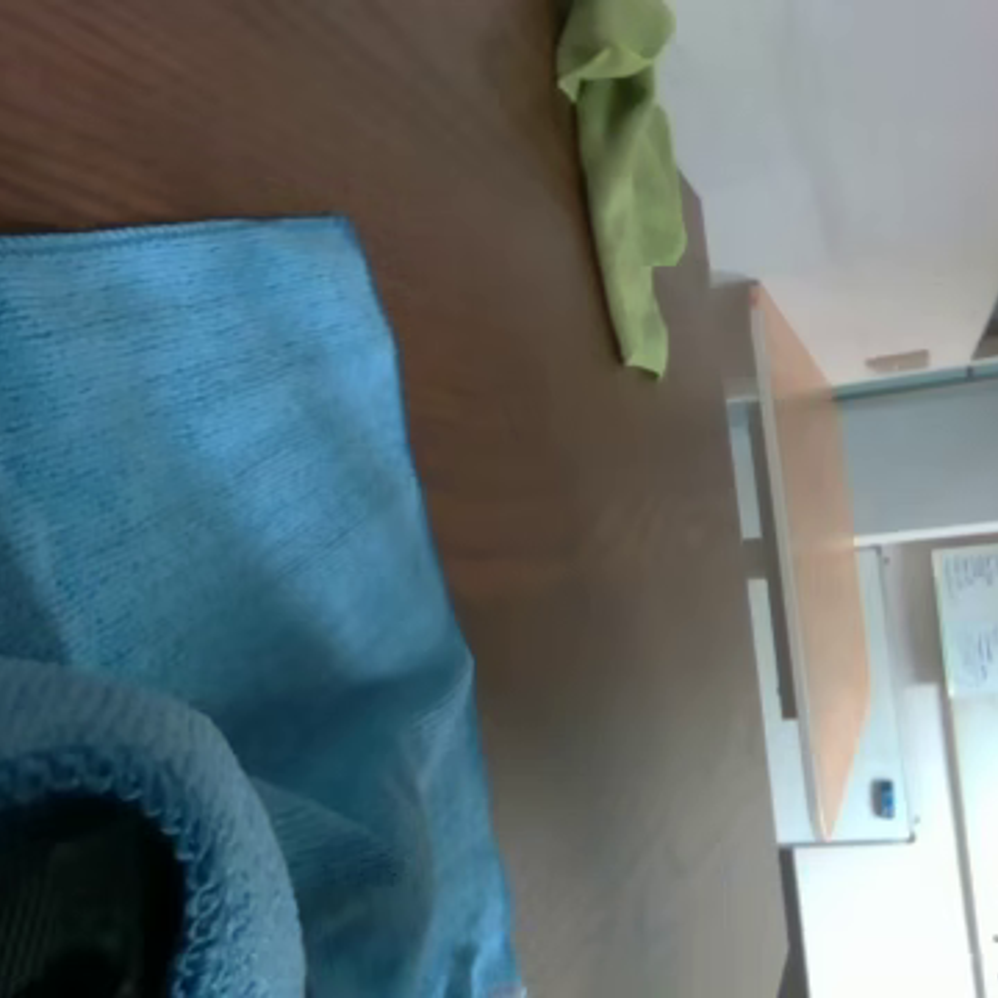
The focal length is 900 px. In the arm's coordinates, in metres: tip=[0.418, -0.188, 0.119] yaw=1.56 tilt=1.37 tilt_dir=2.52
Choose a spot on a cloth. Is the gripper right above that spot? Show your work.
Cloth: pixel (62, 497)
Spot straight below the gripper: (257, 830)
Error right in the picture ≈ 0.023 m, after correcting for the viewing angle (in raw pixels, the point is left of the landing spot)
Error up in the picture ≈ 0.070 m
Picture right, in the arm's axes = (cos(yaw), sin(yaw)) = (cos(1.56), sin(1.56)) = (0.011, 1.000)
Picture up, in the arm's axes = (-sin(yaw), cos(yaw)) = (-1.000, 0.011)
Move = error right * picture right + error up * picture up = 0.023 * (0.011, 1.000) + 0.070 * (-1.000, 0.011) = (-0.070, 0.024) m
Target = tip + move = (0.418, -0.188) + (-0.070, 0.024) = (0.348, -0.164) m
Length of the move = sqrt((-0.070)^2 + 0.024^2) = 0.074 m
Lined up (within 0.02 m)? 0.074 >= 0.02, so no
